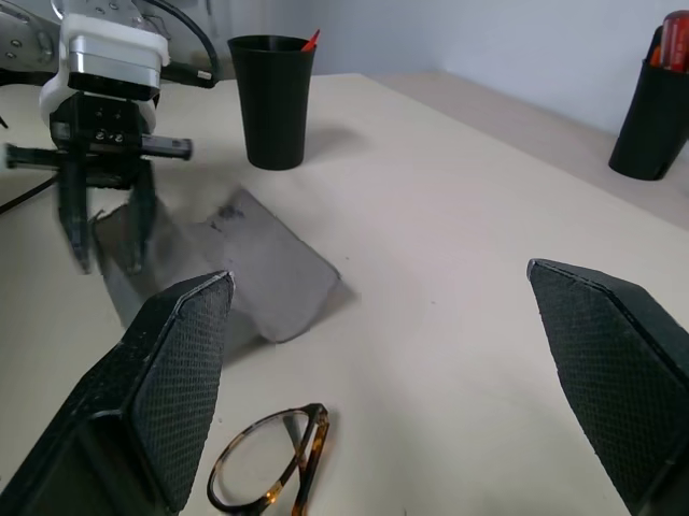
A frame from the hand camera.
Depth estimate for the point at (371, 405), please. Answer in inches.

around 8.8 inches

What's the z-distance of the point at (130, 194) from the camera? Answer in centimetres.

around 28.4 centimetres

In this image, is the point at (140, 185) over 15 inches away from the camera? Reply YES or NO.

NO

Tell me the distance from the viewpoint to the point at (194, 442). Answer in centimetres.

around 7.4 centimetres

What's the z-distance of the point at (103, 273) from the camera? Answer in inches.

around 11.5 inches

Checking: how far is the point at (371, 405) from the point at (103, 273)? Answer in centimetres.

around 20.4 centimetres

